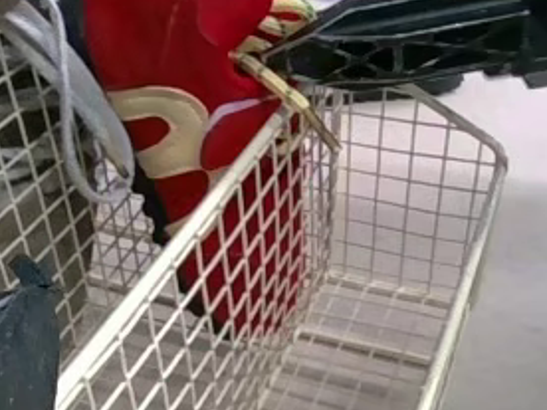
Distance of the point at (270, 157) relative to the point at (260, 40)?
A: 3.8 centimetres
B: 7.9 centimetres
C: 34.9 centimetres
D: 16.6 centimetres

A

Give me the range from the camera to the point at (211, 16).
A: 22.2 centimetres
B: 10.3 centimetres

A

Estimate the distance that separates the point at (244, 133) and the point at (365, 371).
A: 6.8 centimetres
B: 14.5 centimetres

B

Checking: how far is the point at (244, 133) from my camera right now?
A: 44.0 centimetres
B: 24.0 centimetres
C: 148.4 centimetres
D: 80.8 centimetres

B

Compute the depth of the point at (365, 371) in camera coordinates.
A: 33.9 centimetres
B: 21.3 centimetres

A

